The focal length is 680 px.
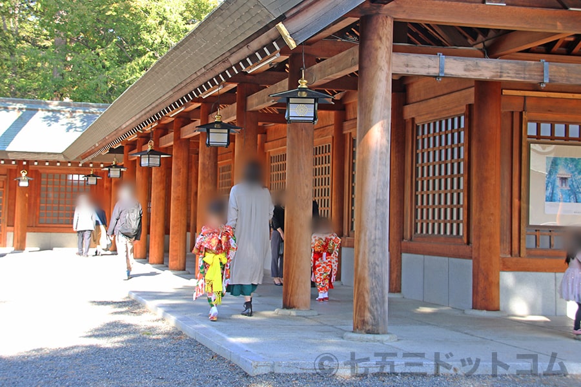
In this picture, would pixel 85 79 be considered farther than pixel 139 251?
Yes

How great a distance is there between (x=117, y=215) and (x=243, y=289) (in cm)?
612

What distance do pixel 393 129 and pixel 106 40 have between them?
25062 millimetres

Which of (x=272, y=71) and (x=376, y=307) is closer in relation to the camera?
(x=376, y=307)

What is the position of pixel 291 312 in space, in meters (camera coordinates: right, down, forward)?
(0.01, 1.56, 8.95)

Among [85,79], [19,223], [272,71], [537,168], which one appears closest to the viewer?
[537,168]

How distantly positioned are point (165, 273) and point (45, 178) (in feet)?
40.6

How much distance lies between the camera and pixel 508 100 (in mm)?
9852

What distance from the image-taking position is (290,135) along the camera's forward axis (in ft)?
29.5

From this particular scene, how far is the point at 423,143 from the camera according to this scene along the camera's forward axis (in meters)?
11.4

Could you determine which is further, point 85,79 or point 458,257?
point 85,79

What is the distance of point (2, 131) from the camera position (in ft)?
82.5

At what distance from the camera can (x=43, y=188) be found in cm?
2555

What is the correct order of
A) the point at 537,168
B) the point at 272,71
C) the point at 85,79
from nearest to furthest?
1. the point at 537,168
2. the point at 272,71
3. the point at 85,79

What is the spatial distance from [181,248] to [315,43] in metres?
7.22

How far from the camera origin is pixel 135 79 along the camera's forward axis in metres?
31.1

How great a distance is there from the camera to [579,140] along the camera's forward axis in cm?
1016

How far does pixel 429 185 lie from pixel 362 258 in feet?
14.5

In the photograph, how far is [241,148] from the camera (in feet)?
38.4

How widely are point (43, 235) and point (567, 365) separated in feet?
73.0

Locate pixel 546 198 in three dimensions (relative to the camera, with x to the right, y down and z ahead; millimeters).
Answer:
(3759, 71, 10031)

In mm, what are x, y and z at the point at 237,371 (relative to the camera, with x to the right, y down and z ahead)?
(-472, 1601, 6125)

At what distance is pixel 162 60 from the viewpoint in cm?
1117
